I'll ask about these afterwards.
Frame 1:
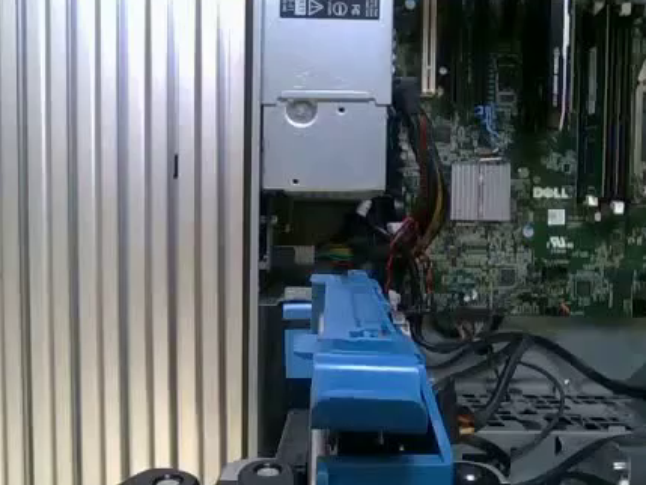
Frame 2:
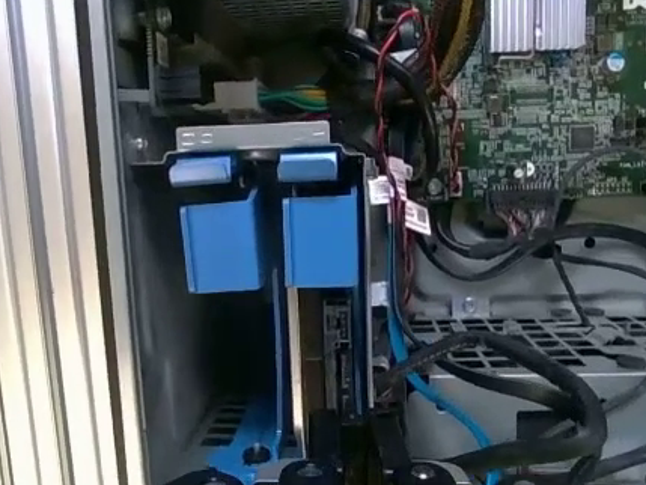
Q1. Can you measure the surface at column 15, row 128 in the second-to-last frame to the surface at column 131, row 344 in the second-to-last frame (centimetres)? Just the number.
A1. 19.2

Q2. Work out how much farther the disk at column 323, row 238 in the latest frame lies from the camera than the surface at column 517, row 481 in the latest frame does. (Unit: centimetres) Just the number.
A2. 7.1

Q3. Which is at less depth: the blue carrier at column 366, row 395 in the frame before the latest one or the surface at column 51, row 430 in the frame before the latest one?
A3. blue carrier at column 366, row 395 in the frame before the latest one

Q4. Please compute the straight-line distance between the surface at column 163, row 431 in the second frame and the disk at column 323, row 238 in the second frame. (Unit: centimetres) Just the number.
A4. 8.7

